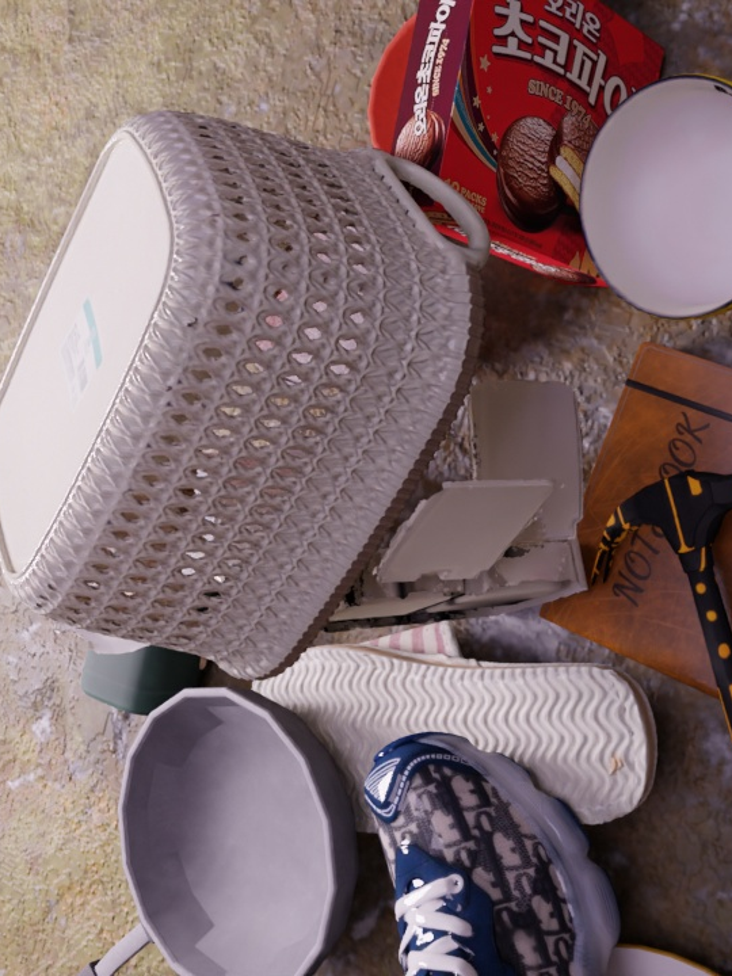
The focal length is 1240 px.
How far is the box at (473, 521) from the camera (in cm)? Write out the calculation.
Opposite edges: (354, 586), (586, 586)
Actual span across the view ≈ 11.5 cm
Apparent span = 586 − 354 = 232 px
Distance = focal length × actual span ÷ apparent span = 1240 × 11.5 ÷ 232 = 61.5 cm
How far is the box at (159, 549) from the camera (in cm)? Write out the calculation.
Opposite edges: (22, 574), (334, 574)
Actual span across the view ≈ 17.9 cm
Apparent span = 334 − 22 = 312 px
Distance = focal length × actual span ÷ apparent span = 1240 × 17.9 ÷ 312 = 71.1 cm
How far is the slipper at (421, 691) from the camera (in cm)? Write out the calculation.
Opposite edges: (252, 688), (656, 742)
Actual span across the view ≈ 22.5 cm
Apparent span = √((656 − 252)² + (742 − 688)²) = 408 px
Distance = focal length × actual span ÷ apparent span = 1240 × 22.5 ÷ 408 = 68.4 cm
